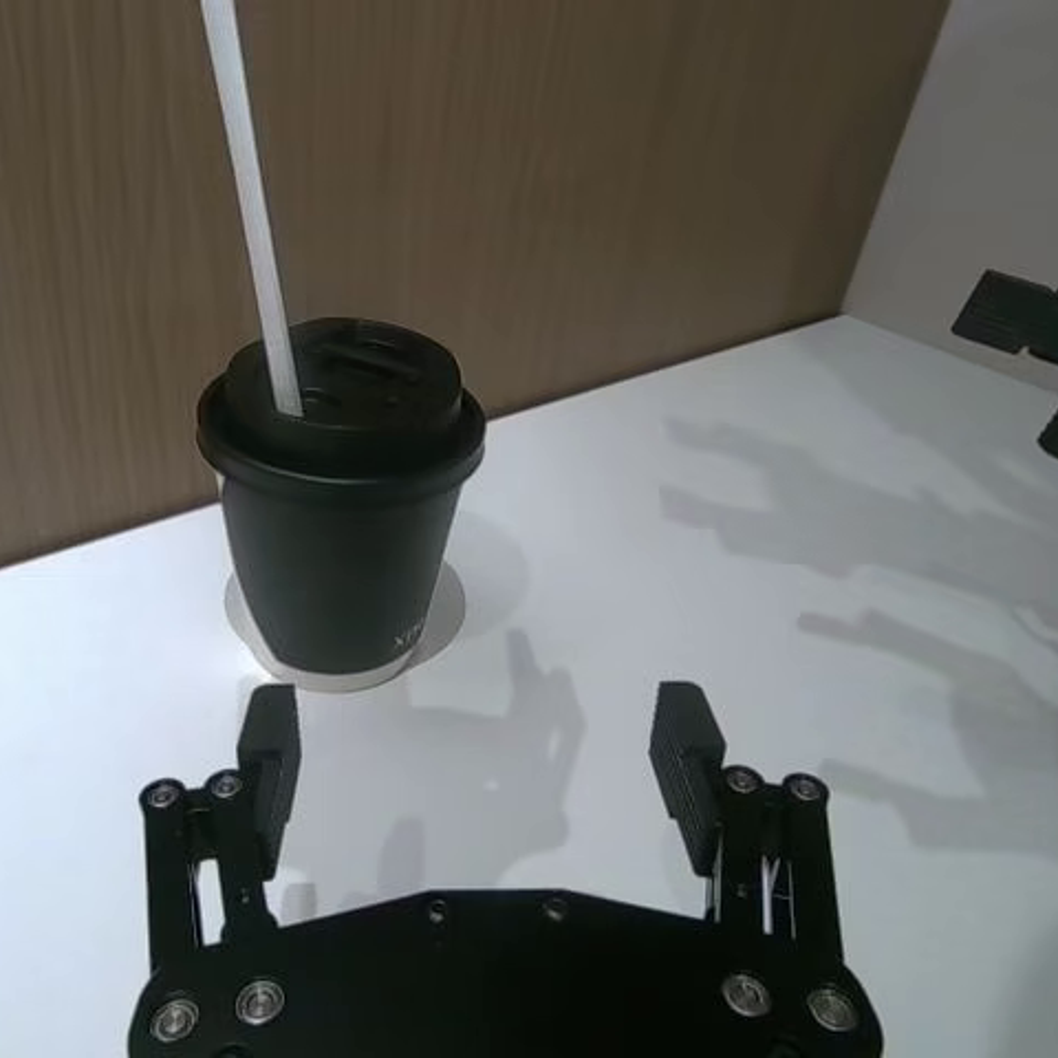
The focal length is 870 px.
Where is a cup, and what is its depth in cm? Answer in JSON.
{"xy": [338, 494], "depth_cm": 24.1}
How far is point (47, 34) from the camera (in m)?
0.26
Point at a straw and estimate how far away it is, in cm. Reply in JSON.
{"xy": [239, 120], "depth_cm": 20.6}
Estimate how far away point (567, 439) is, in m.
0.48
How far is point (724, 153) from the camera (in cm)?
51.0
